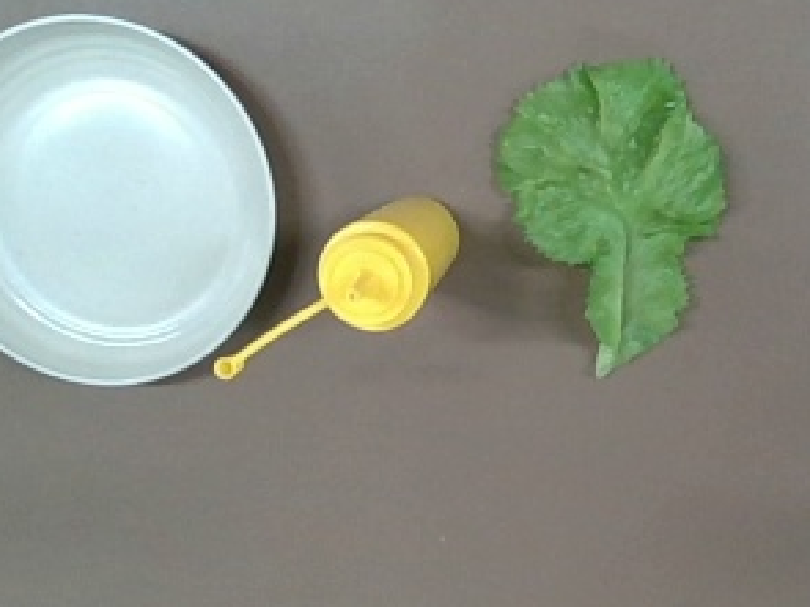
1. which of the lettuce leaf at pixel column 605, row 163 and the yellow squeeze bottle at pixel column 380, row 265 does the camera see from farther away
The lettuce leaf.
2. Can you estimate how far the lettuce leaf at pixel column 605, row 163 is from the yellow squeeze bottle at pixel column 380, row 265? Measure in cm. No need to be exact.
17 cm.
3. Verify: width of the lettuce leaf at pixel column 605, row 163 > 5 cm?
Yes.
